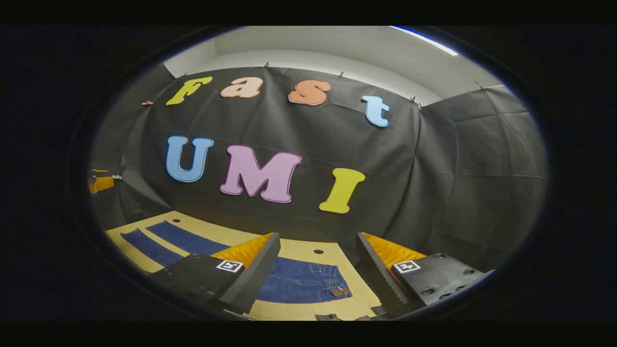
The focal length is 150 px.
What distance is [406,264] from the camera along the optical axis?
0.204 feet

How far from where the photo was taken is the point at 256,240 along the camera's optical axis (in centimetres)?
12.6

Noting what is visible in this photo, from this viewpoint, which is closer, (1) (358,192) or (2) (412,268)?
(2) (412,268)

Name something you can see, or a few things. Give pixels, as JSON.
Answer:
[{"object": "pale wooden table", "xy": [356, 299]}, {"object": "jeans", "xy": [299, 282]}]

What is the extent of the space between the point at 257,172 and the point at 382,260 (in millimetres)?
671

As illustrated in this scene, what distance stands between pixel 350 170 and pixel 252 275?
0.71 m

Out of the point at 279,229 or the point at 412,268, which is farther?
the point at 279,229

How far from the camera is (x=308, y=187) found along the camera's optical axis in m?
0.72

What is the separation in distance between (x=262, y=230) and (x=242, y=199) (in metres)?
0.23

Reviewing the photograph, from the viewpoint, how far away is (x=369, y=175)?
2.402 ft

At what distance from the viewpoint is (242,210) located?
2.367 ft

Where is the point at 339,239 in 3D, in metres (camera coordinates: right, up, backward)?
(0.184, -0.373, -0.817)

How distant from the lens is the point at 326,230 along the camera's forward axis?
2.601ft

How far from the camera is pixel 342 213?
774 millimetres

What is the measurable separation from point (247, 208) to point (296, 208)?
266 mm

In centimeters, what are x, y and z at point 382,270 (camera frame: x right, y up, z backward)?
(5.0, -6.5, -7.0)

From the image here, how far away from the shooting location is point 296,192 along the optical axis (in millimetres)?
719

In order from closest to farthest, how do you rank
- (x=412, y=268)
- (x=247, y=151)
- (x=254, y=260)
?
(x=412, y=268)
(x=254, y=260)
(x=247, y=151)
